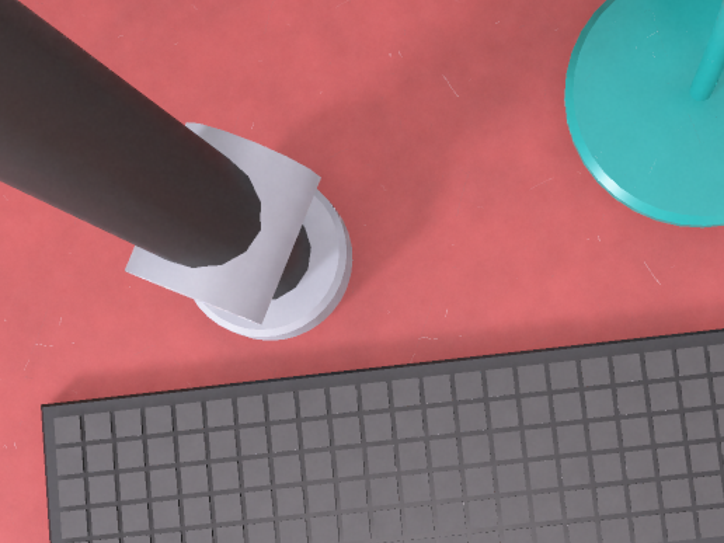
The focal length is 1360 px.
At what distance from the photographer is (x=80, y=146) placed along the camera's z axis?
1.656ft

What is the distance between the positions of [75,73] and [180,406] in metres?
0.379

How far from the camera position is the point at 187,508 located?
32.56 inches

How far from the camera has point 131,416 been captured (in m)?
0.839

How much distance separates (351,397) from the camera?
2.701 ft

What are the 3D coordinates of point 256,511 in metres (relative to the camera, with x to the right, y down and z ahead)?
(-0.063, 0.144, 0.822)

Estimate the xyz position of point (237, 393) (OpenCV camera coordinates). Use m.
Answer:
(-0.076, 0.074, 0.835)

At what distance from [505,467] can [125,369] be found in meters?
0.245

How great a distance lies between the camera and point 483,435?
811 mm

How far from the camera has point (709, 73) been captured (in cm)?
76.5

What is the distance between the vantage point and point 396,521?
31.91 inches

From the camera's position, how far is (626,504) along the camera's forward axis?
0.798m

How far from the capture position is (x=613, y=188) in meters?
0.821

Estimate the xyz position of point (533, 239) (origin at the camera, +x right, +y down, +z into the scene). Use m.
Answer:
(0.106, -0.020, 0.839)
